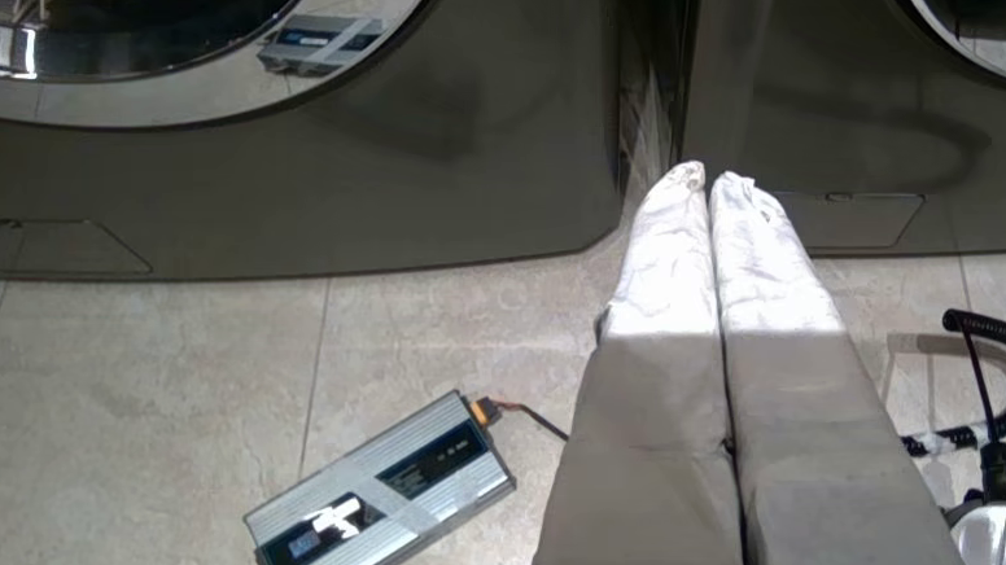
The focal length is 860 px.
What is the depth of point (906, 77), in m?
0.611
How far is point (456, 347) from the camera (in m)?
0.852
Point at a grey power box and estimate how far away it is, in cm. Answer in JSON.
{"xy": [406, 487], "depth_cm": 75.0}
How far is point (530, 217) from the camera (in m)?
0.802
